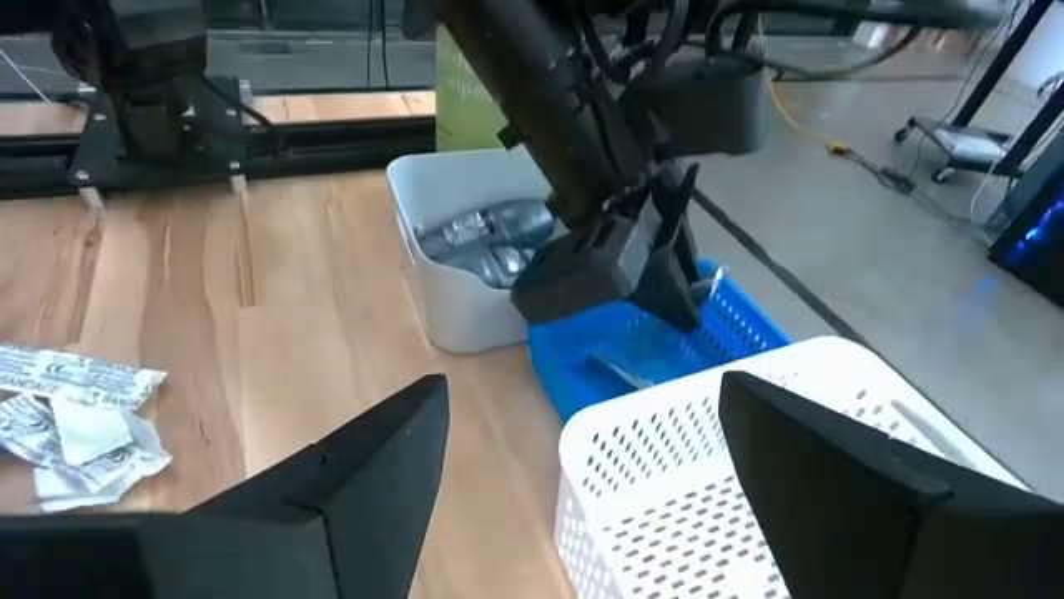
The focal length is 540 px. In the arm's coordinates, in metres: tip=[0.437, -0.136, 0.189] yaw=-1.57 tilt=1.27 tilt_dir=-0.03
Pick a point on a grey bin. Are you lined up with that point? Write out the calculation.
Grey bin: at (482, 250)
Spot straight below the gripper: below the image
Offset right in the image ≈ -0.041 m
Offset up in the image ≈ 0.261 m
Image right, in the arm's axes = (cos(yaw), sin(yaw)) = (cos(-1.57), sin(-1.57)) = (0.001, -1.000)
Image up, in the arm's axes = (-sin(yaw), cos(yaw)) = (1.000, 0.001)
Move = offset right × image right + offset up × image up = -0.041 × (0.001, -1.000) + 0.261 × (1.000, 0.001) = (0.261, 0.041) m
Target = tip + move = (0.437, -0.136) + (0.261, 0.041) = (0.698, -0.095) m
Distance to move = √(0.261² + 0.041²) = 0.264 m
Lined up (within 0.02 m)? 0.264 ≥ 0.02, so no
